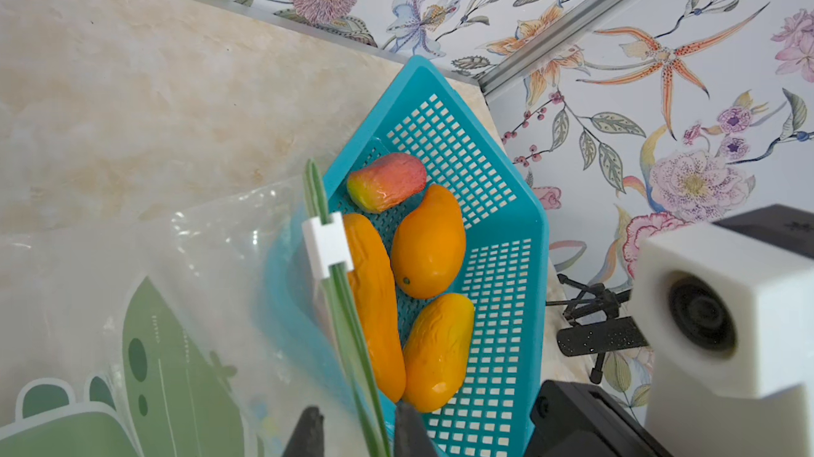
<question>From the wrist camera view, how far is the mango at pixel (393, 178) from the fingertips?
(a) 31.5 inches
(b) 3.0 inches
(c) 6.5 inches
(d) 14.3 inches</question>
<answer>d</answer>
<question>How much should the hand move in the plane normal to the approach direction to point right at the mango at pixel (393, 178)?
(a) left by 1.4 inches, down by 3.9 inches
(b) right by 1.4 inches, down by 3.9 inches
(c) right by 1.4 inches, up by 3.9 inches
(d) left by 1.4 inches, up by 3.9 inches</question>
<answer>b</answer>
